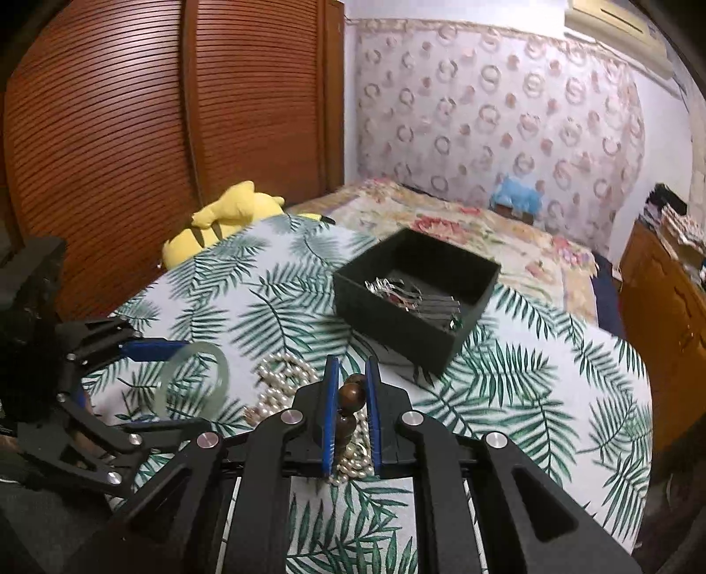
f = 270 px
- what depth is the spot at (363, 150) at
Answer in centimetres. Answer in a sentence.
- The spot at (363, 150) appears at a camera distance of 214.4 centimetres.
- Looking at this photo, what's the depth of the spot at (318, 193) (centimetres)? Answer in a sentence.
- The distance from the camera to the spot at (318, 193) is 141.0 centimetres.
- Report the depth value at the spot at (317, 93). Answer in centimetres. Answer in a sentence.
- Relative to the camera, the spot at (317, 93) sits at a depth of 106.8 centimetres.
- Find the distance between the spot at (421, 337) and the camera. Answer in centimetres. Answer in a sentence.
- Measured from the camera, the spot at (421, 337) is 21.4 centimetres away.
- Measure the straight-line distance from the spot at (472, 289) to the spot at (264, 202). Answer in centimetres. Reply in plain English.
- Straight-line distance, the spot at (472, 289) to the spot at (264, 202): 66.9 centimetres.
- Could you work out the distance between the spot at (318, 193) and the spot at (317, 93) (centimetres)? Answer in a sentence.
- The spot at (317, 93) lies at a distance from the spot at (318, 193) of about 56.1 centimetres.
- depth from camera for the spot at (264, 202)
Answer in centimetres. Answer in a sentence.
- The camera depth at the spot at (264, 202) is 75.0 centimetres.
- What's the distance from my viewpoint to the spot at (472, 289) (centimetres)? Answer in a sentence.
- The spot at (472, 289) has a depth from the camera of 28.8 centimetres.
